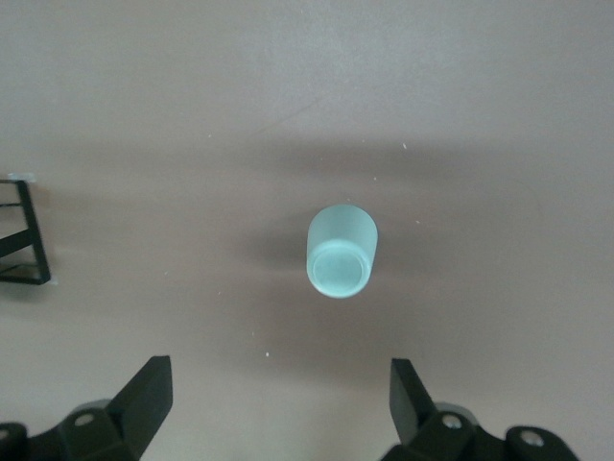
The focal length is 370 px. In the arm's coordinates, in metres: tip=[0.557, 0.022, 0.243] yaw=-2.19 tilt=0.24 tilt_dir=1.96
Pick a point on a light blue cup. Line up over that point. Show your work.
Light blue cup: at (342, 237)
Going straight down, the gripper lands at: (321, 235)
Error right in the picture ≈ 0.019 m
Error up in the picture ≈ 0.001 m
Picture right, in the arm's axes = (cos(yaw), sin(yaw)) = (cos(-2.19), sin(-2.19)) = (-0.580, -0.814)
Picture up, in the arm's axes = (-sin(yaw), cos(yaw)) = (0.814, -0.580)
Move = error right × picture right + error up × picture up = 0.019 × (-0.580, -0.814) + 0.001 × (0.814, -0.580) = (-0.010, -0.016) m
Goal = tip + move = (0.557, 0.022) + (-0.010, -0.016) = (0.547, 0.006) m
Distance to move = √((-0.010)² + (-0.016)²) = 0.019 m
Lined up to begin with (within 0.02 m)? 0.019 < 0.02, so yes
